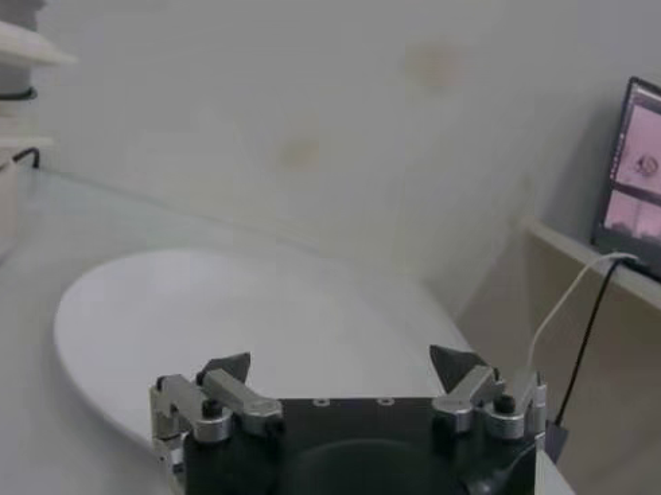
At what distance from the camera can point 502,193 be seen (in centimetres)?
72.3

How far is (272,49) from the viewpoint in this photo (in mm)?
620

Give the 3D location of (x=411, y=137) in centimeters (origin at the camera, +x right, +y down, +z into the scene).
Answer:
(12.2, -16.6, 67.8)

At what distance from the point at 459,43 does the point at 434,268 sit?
346mm

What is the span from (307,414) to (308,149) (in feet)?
1.807

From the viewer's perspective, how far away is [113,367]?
0.297 m

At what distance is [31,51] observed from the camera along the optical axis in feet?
0.900

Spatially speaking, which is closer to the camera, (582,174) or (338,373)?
(338,373)

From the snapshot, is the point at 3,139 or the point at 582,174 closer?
the point at 3,139

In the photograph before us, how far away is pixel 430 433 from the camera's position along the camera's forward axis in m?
0.145

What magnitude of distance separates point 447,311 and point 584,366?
281 millimetres

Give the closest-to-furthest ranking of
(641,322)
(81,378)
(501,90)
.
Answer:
(81,378) < (501,90) < (641,322)

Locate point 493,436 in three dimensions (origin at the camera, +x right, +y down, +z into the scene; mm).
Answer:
(54, 63, 147)

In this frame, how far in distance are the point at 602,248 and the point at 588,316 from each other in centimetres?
18.1

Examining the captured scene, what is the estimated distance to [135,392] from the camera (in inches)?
11.22

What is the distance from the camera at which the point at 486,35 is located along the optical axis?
0.643 metres

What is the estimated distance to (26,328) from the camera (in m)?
0.321
